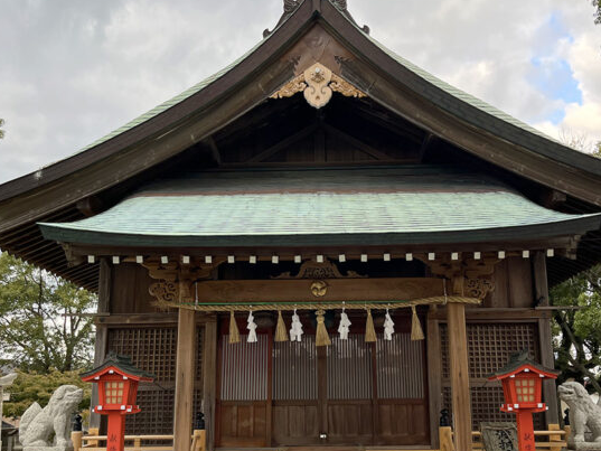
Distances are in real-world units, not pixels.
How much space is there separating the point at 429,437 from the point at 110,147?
6823 mm

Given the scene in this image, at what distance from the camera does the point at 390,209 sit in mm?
8580

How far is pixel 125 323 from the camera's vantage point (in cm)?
992

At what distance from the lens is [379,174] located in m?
10.7

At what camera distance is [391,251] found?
301 inches

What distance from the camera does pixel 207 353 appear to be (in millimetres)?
9843

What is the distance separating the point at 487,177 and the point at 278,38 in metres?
4.16

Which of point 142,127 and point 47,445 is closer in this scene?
point 47,445

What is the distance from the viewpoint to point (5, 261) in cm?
3195

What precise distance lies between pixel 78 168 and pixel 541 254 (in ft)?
24.5

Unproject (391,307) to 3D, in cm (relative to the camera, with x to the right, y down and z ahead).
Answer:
(126, 114, 835)

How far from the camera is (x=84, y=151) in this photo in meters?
9.17

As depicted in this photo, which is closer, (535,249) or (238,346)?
(535,249)

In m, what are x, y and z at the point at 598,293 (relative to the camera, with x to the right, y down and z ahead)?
(11.07, 2.54, 22.21)

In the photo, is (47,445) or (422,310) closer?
(47,445)

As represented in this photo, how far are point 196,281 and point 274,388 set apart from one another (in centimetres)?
279

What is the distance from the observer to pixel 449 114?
9.33 metres

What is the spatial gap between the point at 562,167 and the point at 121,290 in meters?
7.28

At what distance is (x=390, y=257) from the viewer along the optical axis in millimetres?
7751

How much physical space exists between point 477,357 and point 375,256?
3.49 meters

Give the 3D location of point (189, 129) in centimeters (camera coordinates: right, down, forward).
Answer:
(-173, -150, 952)
